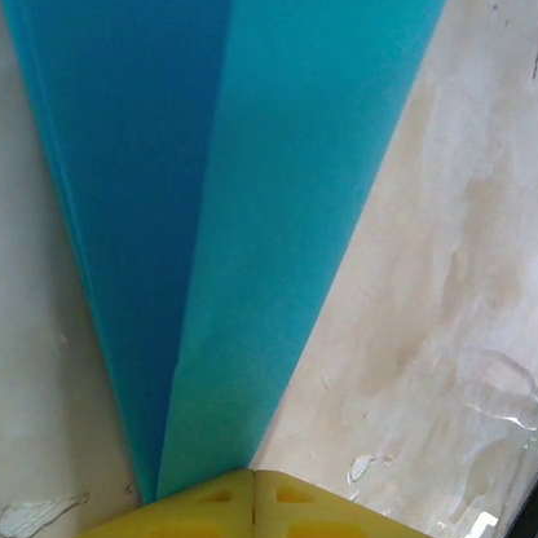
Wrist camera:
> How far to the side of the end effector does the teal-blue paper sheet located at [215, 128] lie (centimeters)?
Left: 0.5 centimeters
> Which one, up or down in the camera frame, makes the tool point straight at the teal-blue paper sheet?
Up
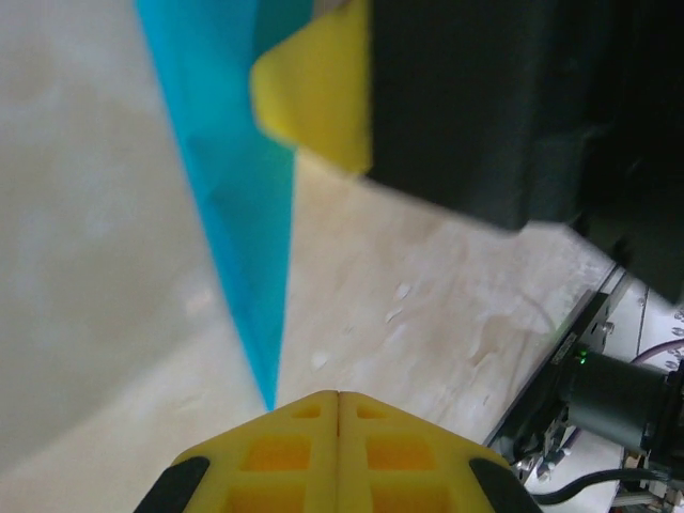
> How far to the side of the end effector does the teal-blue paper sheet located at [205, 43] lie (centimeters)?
Left: 3.1 centimeters
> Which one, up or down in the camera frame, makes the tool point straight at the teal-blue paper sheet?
Up
